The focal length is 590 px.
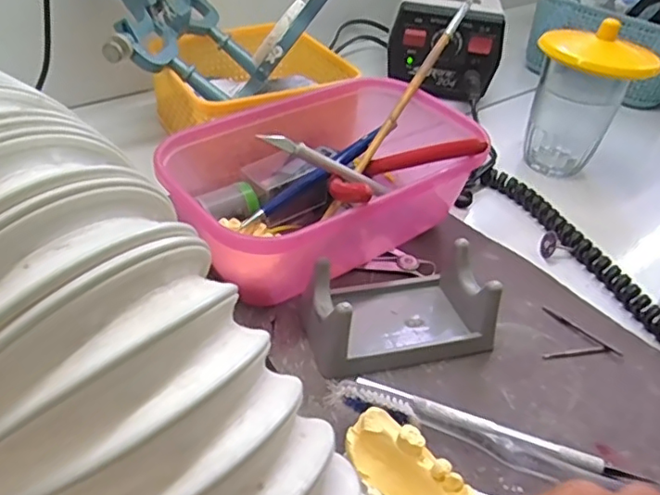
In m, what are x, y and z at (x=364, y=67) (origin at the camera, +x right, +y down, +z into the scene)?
(0.039, -0.205, 0.675)

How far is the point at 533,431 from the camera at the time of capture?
11.26 inches

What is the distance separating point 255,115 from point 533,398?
22.8cm

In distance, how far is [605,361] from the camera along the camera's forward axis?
0.330 metres

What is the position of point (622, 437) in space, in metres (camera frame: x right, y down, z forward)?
(0.139, 0.091, 0.291)

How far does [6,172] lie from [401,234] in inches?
12.03

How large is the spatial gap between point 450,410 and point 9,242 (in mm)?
234

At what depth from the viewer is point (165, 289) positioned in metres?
0.099

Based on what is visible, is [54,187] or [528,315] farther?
[528,315]

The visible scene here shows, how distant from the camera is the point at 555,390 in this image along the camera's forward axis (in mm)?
310

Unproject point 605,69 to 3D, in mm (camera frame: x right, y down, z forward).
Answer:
(191, -124, 422)

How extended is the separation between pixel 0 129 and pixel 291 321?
9.29 inches

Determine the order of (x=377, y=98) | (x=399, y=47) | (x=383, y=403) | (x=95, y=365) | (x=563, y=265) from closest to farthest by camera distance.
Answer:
(x=95, y=365) < (x=383, y=403) < (x=563, y=265) < (x=377, y=98) < (x=399, y=47)

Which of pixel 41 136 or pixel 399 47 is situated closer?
pixel 41 136

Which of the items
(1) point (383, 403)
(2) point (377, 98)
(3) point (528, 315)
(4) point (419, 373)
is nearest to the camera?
(1) point (383, 403)

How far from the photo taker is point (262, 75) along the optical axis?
1.384 feet

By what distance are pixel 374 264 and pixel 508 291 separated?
3.23 inches

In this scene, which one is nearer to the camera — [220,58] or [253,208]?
[253,208]

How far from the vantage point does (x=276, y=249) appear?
0.286 metres

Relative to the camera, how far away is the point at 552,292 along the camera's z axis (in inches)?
14.50

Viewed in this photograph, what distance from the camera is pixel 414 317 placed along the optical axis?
1.086ft

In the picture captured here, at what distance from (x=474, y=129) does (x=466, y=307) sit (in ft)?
0.406

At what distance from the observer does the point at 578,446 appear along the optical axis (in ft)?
0.931
